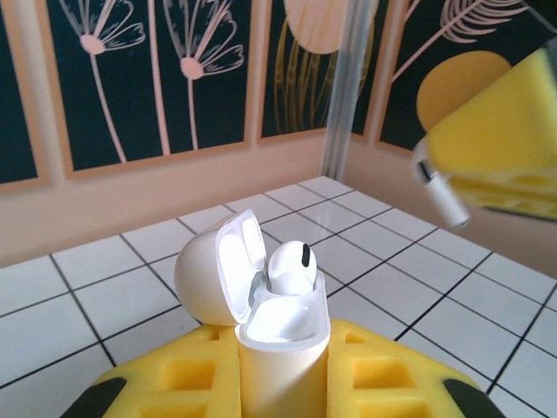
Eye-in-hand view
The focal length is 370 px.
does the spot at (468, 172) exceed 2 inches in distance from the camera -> Yes
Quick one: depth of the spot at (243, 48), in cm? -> Roughly 62.0 centimetres
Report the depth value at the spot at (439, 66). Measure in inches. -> Roughly 27.2 inches
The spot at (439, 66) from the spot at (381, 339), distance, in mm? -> Roughly 740 millimetres
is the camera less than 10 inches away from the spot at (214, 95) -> No
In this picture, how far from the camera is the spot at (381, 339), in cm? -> Roughly 7.8 centimetres
